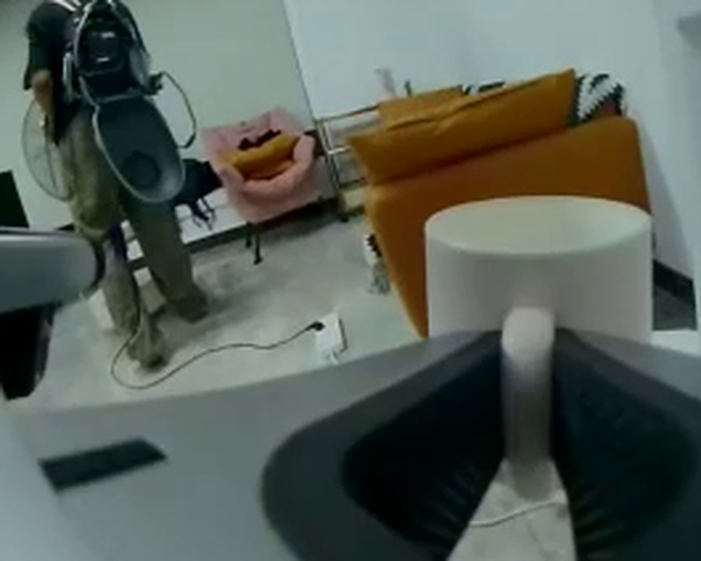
estimated depth of the spot at pixel [191, 123]	309.3 cm
the spot at pixel [427, 160] distance from viewpoint	83.2 cm
direct distance the spot at pixel [191, 123]–the spot at pixel [675, 295]	330.2 cm
lens-to-spot at pixel [236, 194] distance	254.7 cm
spatial distance the spot at pixel [236, 194] to the spot at pixel [427, 160]	193.0 cm
